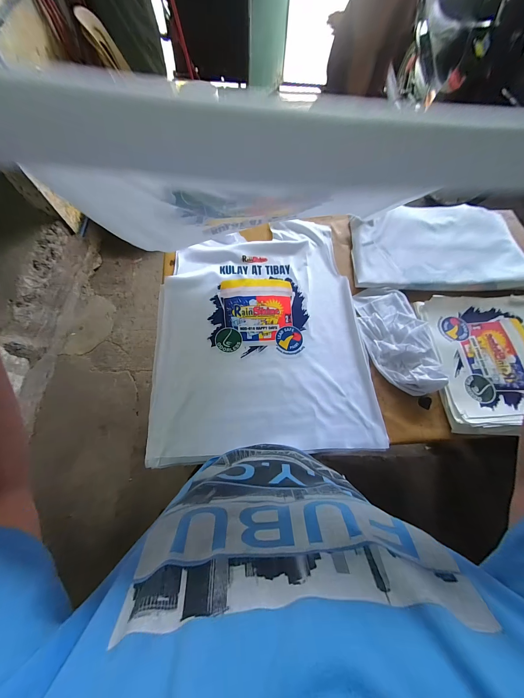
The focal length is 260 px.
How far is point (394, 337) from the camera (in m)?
0.668
